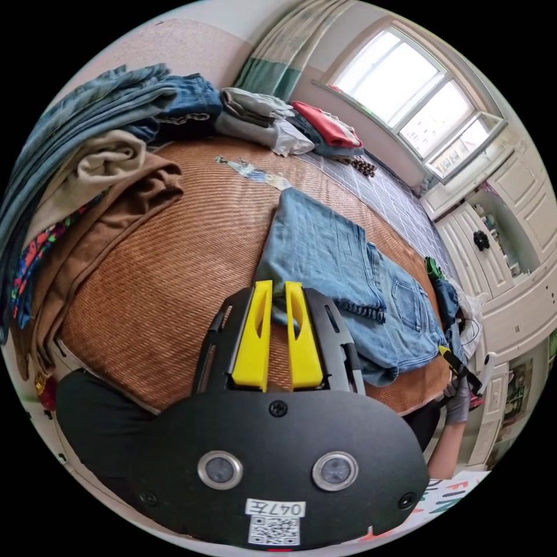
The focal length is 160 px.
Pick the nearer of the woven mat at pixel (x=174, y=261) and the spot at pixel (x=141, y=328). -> The spot at pixel (x=141, y=328).
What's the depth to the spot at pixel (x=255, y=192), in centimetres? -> About 45.3 centimetres.
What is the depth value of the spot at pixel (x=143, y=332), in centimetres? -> About 20.3 centimetres.
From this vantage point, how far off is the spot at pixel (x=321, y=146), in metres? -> About 0.798 metres.
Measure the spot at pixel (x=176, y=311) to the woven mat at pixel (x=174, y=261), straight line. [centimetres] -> About 9.5 centimetres.
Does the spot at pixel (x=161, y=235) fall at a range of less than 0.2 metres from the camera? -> No.
